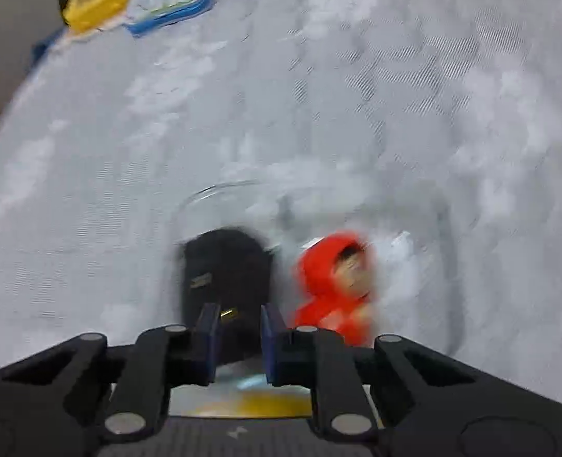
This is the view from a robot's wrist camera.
pixel <204, 246> z-depth - 237 mm
lens-to-pixel <290, 298> distance - 273 mm
estimated depth of pixel <269, 151> - 355 mm
measured depth of pixel <120, 266> - 327 mm
